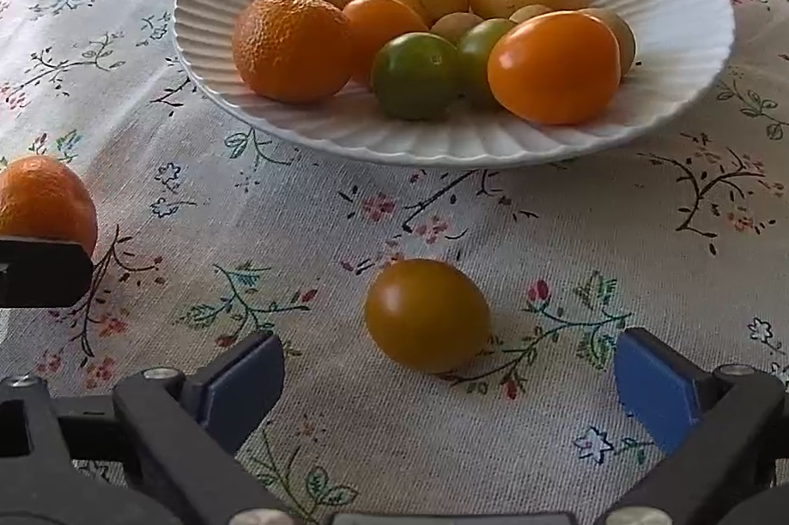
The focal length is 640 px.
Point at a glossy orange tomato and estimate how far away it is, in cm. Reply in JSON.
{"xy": [553, 67], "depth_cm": 16.7}
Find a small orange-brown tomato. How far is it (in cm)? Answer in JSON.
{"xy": [427, 315], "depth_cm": 15.0}
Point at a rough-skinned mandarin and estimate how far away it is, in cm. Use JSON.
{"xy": [293, 45], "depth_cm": 17.0}
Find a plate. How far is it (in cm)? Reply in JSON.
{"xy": [454, 148], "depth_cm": 16.6}
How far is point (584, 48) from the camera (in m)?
0.166
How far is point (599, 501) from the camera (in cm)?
13.0
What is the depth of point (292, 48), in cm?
17.1
